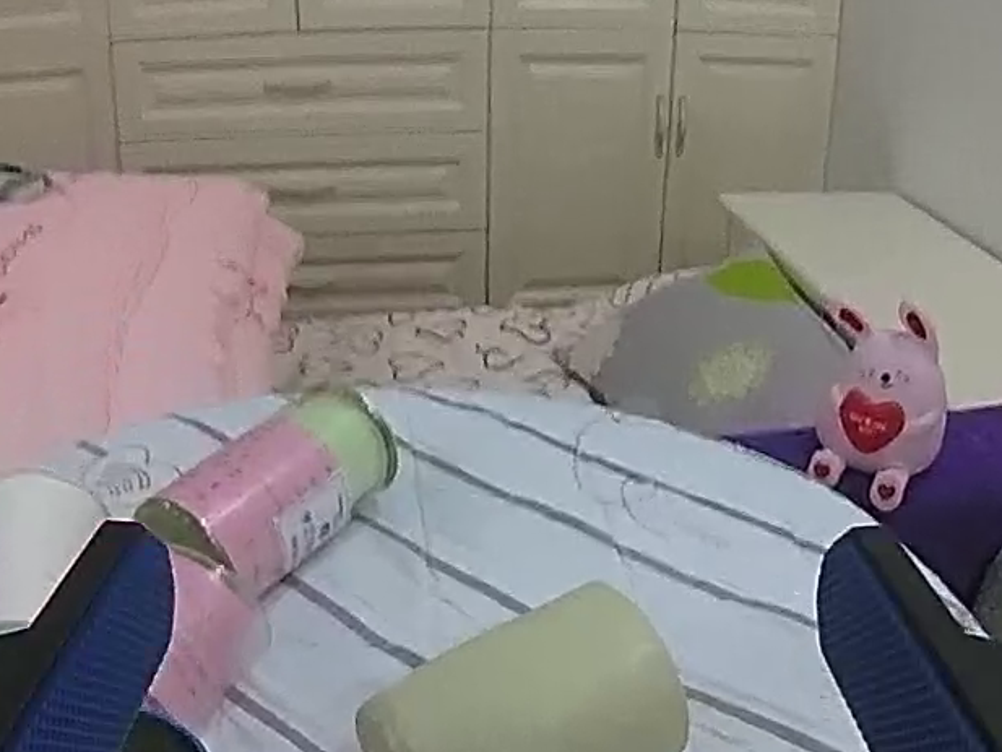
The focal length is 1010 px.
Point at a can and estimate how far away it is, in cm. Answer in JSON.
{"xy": [260, 502], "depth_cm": 43.6}
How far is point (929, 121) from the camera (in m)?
1.783
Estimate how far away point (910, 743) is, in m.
0.086
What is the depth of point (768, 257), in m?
1.622
